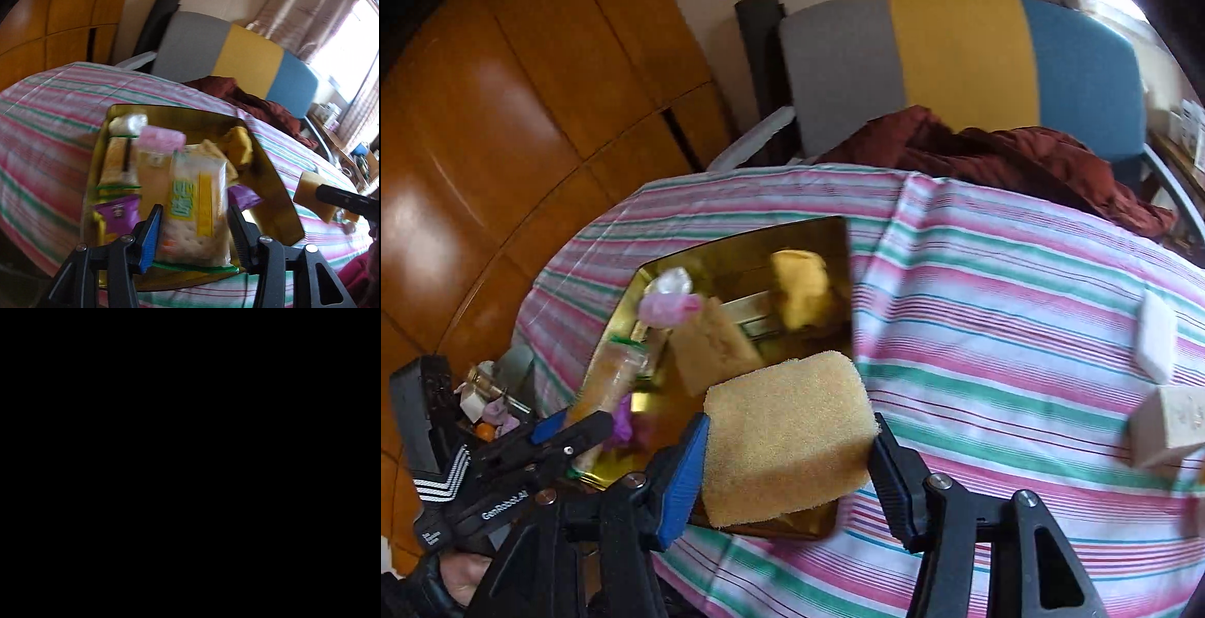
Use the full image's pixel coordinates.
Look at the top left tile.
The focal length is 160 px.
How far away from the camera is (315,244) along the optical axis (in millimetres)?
217

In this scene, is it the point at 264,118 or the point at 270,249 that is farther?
the point at 264,118

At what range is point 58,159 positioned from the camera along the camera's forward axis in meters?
0.201

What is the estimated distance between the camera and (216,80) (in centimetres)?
60.6

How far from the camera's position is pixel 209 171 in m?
0.129

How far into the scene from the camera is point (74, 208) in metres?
0.163

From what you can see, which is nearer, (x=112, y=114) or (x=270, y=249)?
(x=270, y=249)

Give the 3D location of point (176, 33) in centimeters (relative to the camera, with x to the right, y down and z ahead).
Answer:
(-9.1, -76.1, 79.9)

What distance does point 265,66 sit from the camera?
0.835 m

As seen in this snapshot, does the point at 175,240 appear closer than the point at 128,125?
Yes

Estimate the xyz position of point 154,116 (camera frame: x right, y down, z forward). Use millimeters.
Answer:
(-68, -72, 297)

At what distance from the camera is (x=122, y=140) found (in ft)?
0.788

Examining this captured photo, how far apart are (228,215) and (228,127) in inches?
10.55

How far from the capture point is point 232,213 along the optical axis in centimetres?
10.2

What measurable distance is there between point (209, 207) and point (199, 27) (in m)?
1.063

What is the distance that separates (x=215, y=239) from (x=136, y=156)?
0.567 feet

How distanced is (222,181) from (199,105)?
35.3 centimetres
